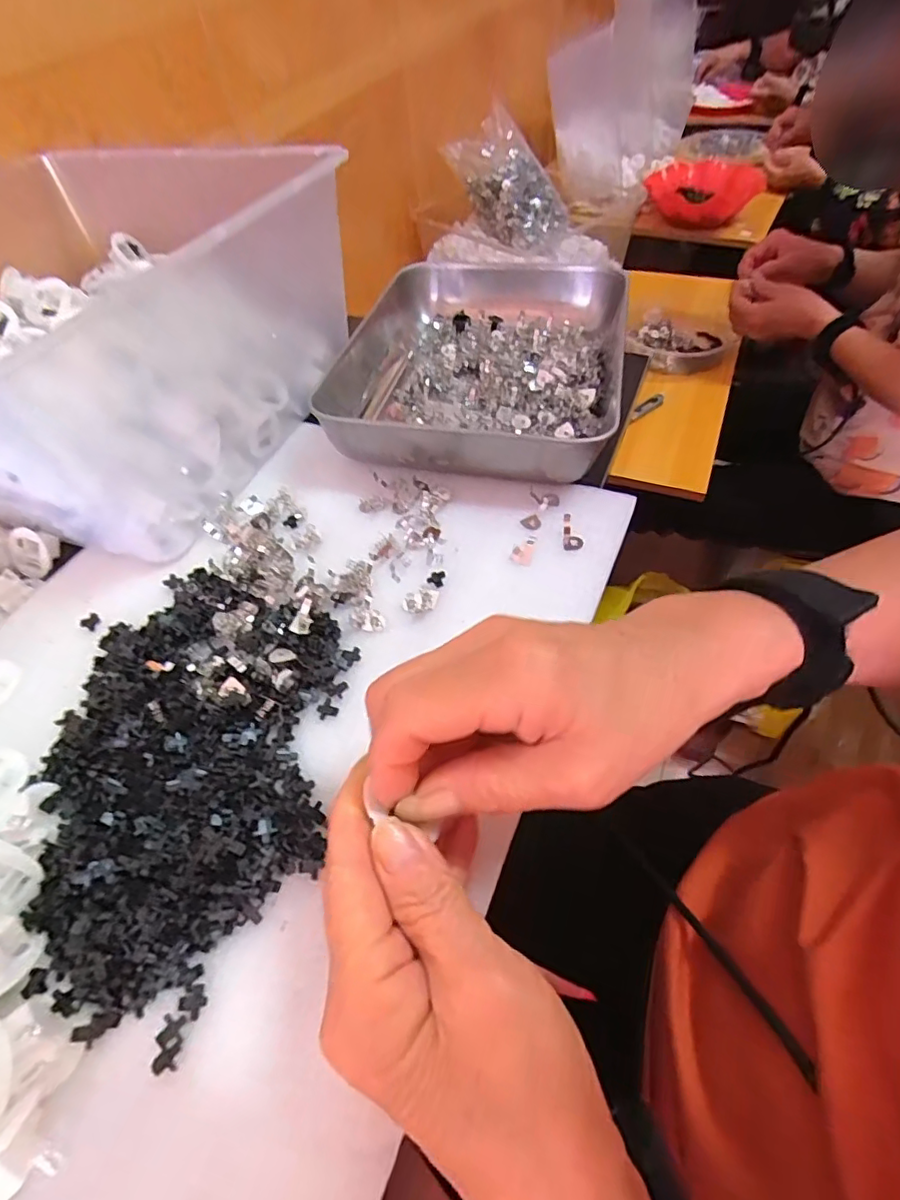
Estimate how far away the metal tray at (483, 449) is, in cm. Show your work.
Edge pixels: (313, 394), (620, 394)
True span ~ 23.4 cm
Span in pixels = 620 - 313 = 307 px
Focal length ~ 560 px
Distance = focal length * true span / span in pixels = 560 * 23.4 / 307 = 42.7 cm
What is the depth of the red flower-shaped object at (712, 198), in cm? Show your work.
Edge pixels: (644, 188), (765, 188)
True span ~ 27.0 cm
Span in pixels = 765 - 644 = 121 px
Distance = focal length * true span / span in pixels = 560 * 27.0 / 121 = 125.0 cm
